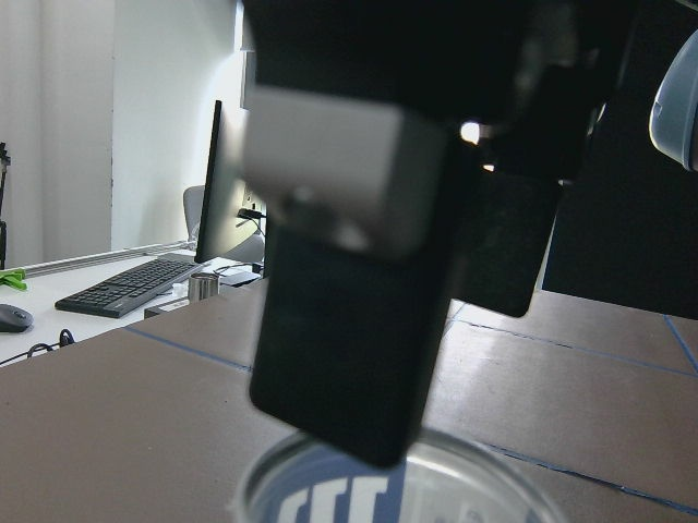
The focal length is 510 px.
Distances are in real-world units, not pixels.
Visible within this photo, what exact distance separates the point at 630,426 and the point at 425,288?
0.651m

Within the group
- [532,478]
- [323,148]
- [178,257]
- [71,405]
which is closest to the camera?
[323,148]

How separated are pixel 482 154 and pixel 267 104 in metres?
0.037

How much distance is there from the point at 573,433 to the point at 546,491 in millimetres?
135

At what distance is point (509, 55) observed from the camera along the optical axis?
2.80 inches

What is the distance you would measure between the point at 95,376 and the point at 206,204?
46.2 centimetres

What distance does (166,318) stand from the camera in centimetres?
78.9

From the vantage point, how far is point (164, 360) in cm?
64.8

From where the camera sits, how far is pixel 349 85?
0.222ft

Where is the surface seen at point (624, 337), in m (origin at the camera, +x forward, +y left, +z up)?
(0.958, -0.519, -0.138)

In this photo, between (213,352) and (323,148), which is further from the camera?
(213,352)

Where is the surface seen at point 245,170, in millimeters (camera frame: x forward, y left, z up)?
(77, 16, 14)

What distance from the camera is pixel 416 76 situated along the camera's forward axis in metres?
0.066

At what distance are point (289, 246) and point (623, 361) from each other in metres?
0.890

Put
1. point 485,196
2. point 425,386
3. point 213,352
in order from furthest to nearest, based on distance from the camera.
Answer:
point 213,352
point 485,196
point 425,386

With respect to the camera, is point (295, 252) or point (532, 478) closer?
point (295, 252)

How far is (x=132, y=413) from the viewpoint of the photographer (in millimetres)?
519

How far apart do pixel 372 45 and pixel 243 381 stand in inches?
23.24

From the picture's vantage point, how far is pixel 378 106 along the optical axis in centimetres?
6.6

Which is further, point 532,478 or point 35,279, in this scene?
point 35,279

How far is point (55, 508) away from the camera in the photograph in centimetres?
38.1

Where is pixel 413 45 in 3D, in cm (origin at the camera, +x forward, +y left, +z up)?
(6.5, -0.8, 2.8)

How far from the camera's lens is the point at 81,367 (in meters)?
0.603
